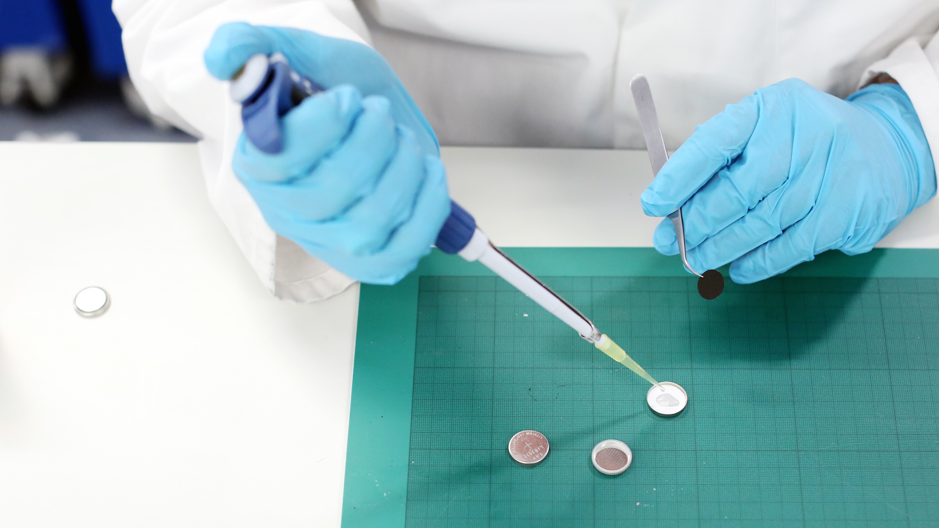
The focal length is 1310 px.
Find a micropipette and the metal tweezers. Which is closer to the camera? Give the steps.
Micropipette: at (458, 231), depth ≈ 57.9 cm
Metal tweezers: at (657, 149), depth ≈ 64.7 cm
Depths: 57.9 < 64.7
Closer to the camera: micropipette
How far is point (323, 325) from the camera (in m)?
0.68
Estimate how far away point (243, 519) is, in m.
0.62
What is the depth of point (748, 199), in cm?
64.5
